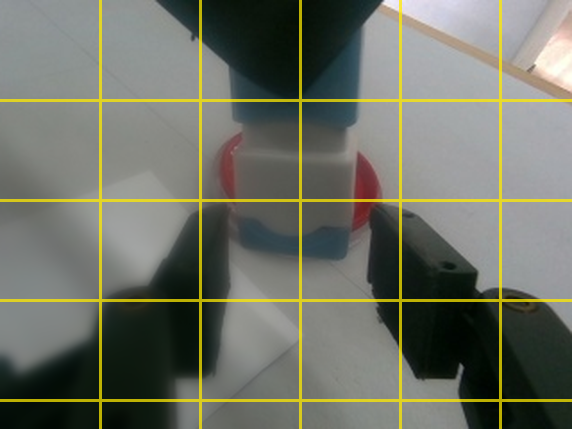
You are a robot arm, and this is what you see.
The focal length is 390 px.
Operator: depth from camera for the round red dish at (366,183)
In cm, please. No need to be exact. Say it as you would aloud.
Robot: nineteen centimetres
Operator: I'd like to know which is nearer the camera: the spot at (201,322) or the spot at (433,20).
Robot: the spot at (201,322)
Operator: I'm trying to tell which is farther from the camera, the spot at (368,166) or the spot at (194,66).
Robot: the spot at (194,66)
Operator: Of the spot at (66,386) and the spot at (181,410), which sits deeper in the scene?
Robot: the spot at (181,410)
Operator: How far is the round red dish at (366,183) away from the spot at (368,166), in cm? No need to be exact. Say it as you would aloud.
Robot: one centimetre
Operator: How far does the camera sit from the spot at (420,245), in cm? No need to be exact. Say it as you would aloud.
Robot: eight centimetres
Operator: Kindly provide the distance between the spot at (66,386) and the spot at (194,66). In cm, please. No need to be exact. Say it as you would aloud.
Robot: twenty-three centimetres
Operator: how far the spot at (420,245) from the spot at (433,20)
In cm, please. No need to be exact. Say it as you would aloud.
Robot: one hundred sixty-eight centimetres
